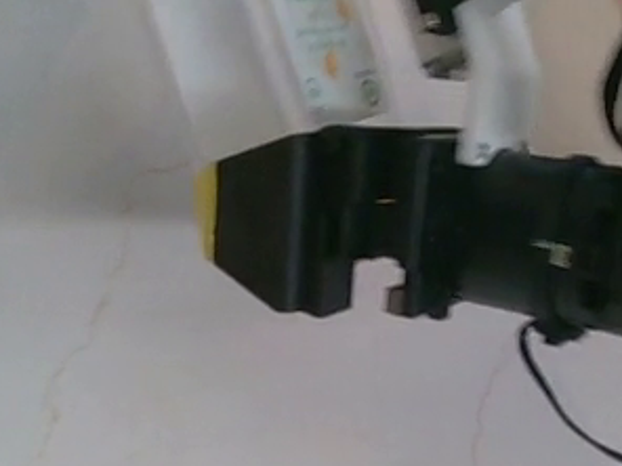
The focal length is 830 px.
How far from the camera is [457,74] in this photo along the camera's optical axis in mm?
299

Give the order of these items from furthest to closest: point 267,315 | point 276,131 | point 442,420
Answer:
point 442,420
point 267,315
point 276,131

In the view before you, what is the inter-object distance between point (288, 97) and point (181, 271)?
0.166 m

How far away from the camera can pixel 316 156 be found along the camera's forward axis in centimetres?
27.6

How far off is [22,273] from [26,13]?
16.0cm

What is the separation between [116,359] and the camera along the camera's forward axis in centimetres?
38.1

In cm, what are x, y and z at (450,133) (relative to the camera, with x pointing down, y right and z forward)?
(-3.4, 4.8, 28.6)

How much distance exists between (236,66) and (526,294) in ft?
0.424

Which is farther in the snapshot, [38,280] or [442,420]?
[442,420]

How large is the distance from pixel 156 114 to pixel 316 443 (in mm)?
206

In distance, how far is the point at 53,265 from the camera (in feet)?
1.268

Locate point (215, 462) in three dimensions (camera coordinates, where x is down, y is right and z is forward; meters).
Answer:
(0.108, -0.045, 0.383)

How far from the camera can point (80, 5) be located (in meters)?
0.491

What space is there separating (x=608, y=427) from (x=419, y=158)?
1.467 feet

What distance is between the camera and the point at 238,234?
0.975ft

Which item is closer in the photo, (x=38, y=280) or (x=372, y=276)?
(x=38, y=280)

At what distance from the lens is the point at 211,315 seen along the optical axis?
0.430m

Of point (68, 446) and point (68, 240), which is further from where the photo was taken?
point (68, 240)

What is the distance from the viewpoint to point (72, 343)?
1.216 feet

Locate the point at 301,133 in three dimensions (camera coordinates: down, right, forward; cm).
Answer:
(-3.2, -0.3, 27.6)

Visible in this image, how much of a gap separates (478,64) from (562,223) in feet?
0.199

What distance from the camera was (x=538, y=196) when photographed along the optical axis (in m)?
0.265

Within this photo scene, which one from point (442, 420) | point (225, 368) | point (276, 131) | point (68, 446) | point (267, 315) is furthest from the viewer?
point (442, 420)
